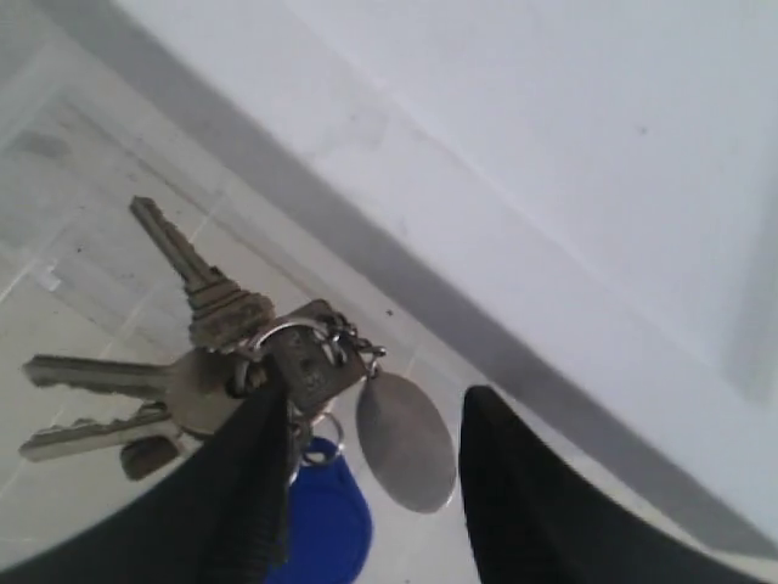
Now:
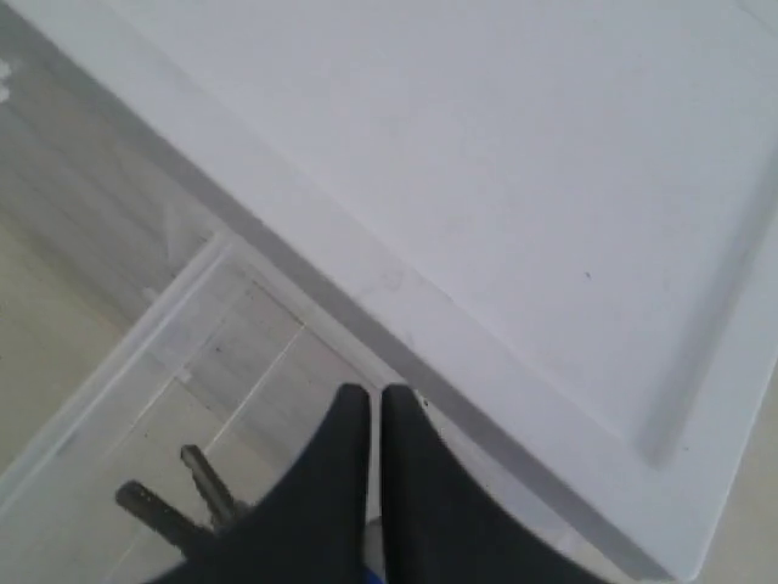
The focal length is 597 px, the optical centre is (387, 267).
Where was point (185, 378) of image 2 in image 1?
[51, 285]
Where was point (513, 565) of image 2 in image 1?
on the gripper
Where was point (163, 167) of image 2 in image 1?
out of view
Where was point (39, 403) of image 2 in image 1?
out of view
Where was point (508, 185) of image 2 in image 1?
out of view
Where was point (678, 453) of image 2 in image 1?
out of view
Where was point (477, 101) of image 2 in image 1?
out of view
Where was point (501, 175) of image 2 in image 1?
out of view
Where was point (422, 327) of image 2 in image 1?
[419, 209]
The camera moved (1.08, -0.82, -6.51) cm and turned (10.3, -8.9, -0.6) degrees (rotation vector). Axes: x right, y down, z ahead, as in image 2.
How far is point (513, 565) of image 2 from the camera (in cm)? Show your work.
In image 1: it moves with the camera, so can't triangulate
Depth ~ 6.2 cm
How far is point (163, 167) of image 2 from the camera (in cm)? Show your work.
In image 1: out of view, so can't triangulate
Depth ~ 17.0 cm
